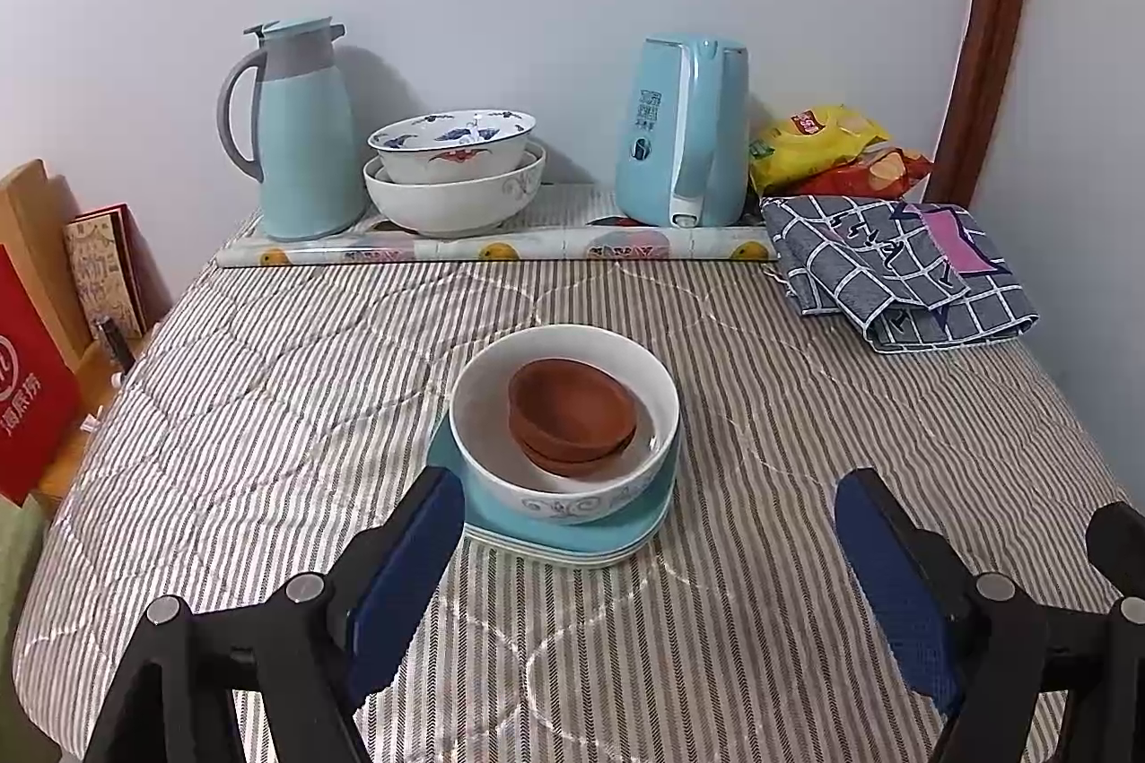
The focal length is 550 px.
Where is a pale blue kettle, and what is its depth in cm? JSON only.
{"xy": [686, 131], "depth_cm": 45.9}
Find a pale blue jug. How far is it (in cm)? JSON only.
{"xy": [301, 126], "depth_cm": 45.4}
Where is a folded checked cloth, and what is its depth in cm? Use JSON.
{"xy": [902, 270], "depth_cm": 50.5}
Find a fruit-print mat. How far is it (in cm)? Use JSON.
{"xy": [498, 247], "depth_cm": 50.4}
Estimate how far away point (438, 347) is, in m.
0.42
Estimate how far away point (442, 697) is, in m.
0.22
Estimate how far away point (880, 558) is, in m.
0.09
